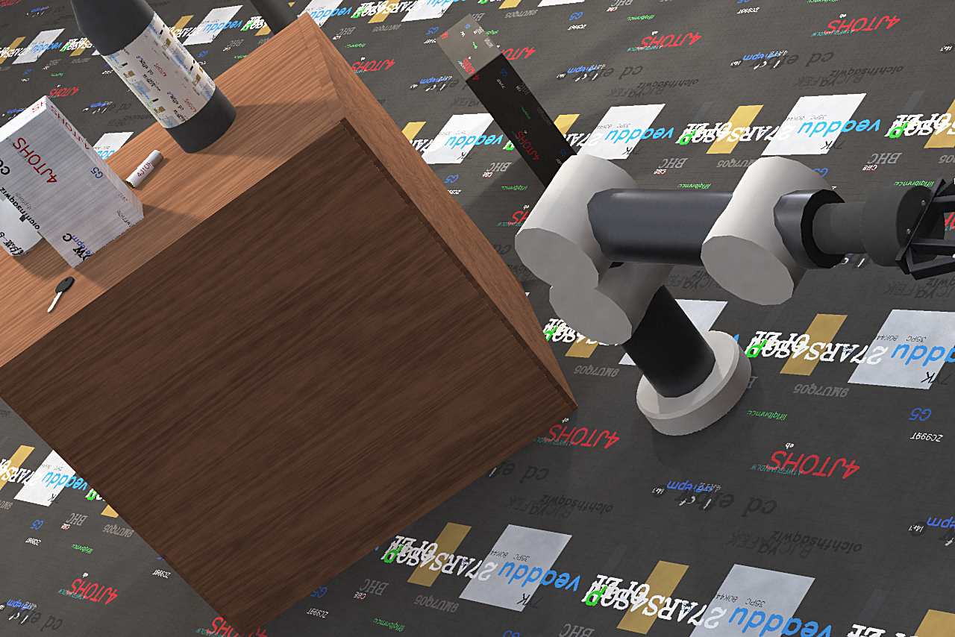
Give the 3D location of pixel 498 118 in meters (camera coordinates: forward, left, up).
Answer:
(2.747, -0.028, 0.259)

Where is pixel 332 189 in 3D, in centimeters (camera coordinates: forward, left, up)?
(225.6, 15.4, 13.8)

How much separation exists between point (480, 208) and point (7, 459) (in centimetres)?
86.0

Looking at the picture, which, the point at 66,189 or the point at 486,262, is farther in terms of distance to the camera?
the point at 486,262

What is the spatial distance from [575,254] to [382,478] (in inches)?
17.35

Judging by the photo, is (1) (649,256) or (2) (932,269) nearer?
(2) (932,269)

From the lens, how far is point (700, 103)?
2.78m

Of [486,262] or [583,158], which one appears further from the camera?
[486,262]

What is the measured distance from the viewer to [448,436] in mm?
2434

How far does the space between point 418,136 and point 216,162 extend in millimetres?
890

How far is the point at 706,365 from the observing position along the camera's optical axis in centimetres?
228.6

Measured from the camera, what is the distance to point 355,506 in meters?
2.45

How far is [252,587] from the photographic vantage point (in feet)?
8.14

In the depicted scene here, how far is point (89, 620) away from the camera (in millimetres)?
2747

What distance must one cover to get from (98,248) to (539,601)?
62.3cm

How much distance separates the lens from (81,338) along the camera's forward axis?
2.28 metres

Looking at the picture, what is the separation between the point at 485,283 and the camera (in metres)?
2.40
